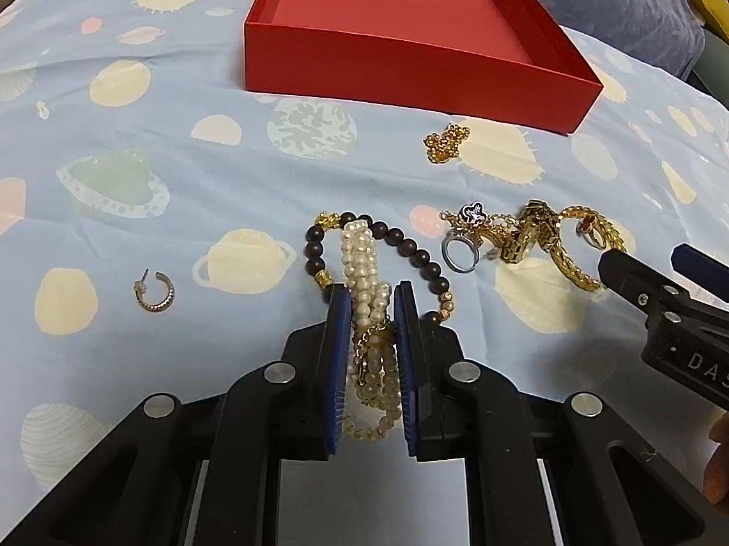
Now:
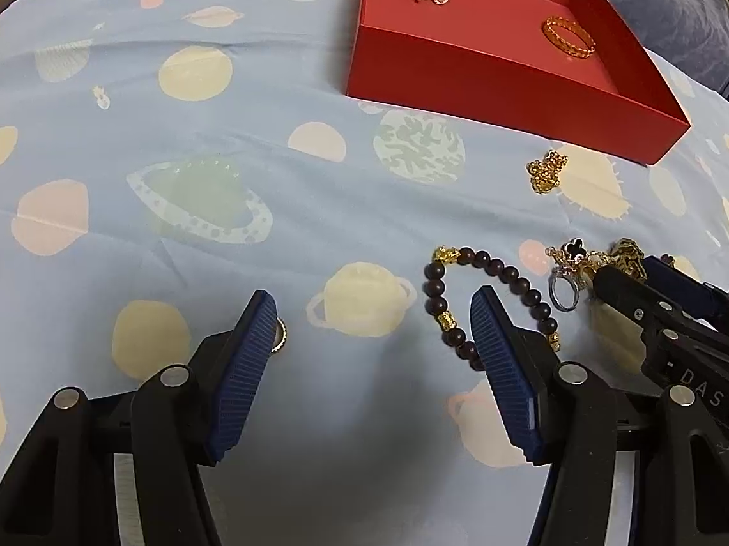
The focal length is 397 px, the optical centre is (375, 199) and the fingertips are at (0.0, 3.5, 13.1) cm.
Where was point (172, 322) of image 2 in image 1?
[82, 285]
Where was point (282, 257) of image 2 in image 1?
[176, 227]
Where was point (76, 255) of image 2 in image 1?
[14, 237]
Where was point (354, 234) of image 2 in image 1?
[242, 205]
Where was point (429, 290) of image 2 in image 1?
[308, 252]
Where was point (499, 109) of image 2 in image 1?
[398, 90]
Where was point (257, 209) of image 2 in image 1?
[157, 189]
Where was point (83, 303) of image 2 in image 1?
[17, 274]
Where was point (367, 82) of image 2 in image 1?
[264, 76]
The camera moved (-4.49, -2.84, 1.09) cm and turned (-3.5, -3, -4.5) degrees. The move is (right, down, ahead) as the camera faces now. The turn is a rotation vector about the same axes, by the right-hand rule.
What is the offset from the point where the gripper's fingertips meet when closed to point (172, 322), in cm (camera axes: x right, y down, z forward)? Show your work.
In image 1: (82, 285)
Lens distortion: large, but it has little effect on this depth
Corrected for the turn = (82, 285) rotated by (3.5, 3, 4.5) degrees = (111, 236)
Disparity in y = 236 − 322 = -86 px
Pixels from centre = 236 − 199 = 37 px
Depth = (focal length × move down − pixels from centre × move ahead) / disparity = (397 × (-2.84) − 37 × 1.09) / (-86) = (-1127.48 − 40.33) / (-86) = -1167.81 / (-86) = 13.6 cm
Right of the camera ≈ -8.0 cm
Down from the camera ≈ 4.8 cm
From the fingertips = (right, down, depth) − fingertips = (-8.0, 4.8, 13.6) − (0.0, 3.5, 13.1) = (-8.0, 1.3, 0.5) cm
Is that point where the fingertips would close? no
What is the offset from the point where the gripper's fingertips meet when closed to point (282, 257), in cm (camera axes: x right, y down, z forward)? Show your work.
In image 1: (176, 227)
Lens distortion: too large to triangulate
Estimated depth ≈ 16.1 cm
Right of the camera = (x − centre x) × depth / focal length = (282 − 375) × 16.1 / 397 = -3.8 cm
Down from the camera = (y − centre y) × depth / focal length = (257 − 199) × 16.1 / 397 = 2.4 cm
From the fingertips = (right, down, depth) − fingertips = (-3.8, 2.4, 16.1) − (0.0, 3.5, 13.1) = (-3.8, -1.1, 3.0) cm
Is that point where the fingertips would close? no
